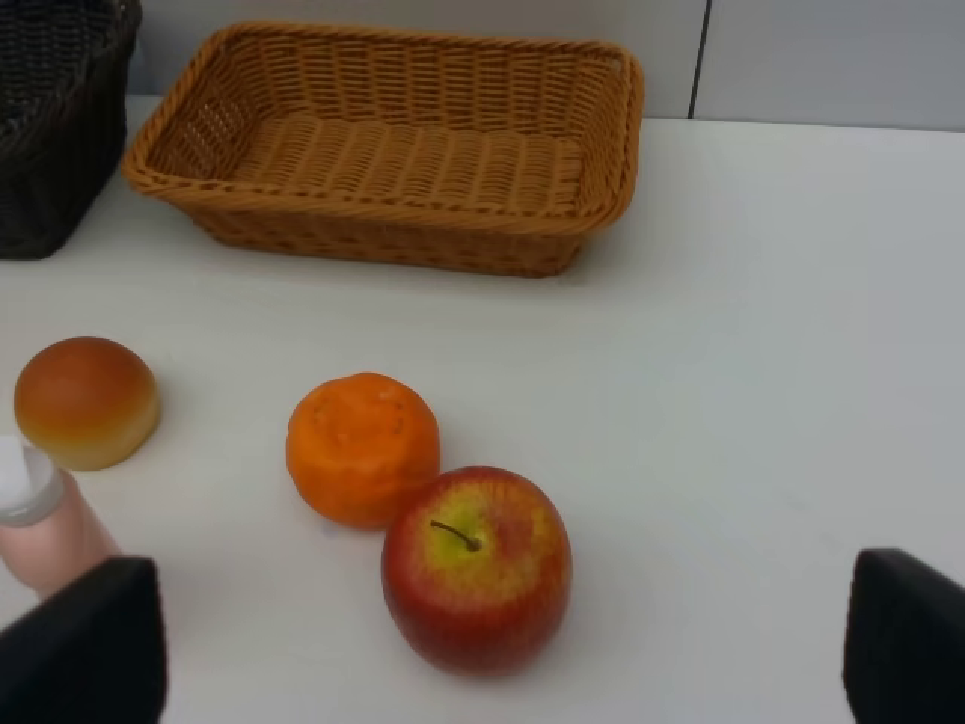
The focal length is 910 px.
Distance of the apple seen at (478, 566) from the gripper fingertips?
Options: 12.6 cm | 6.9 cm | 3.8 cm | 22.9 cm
22.9 cm
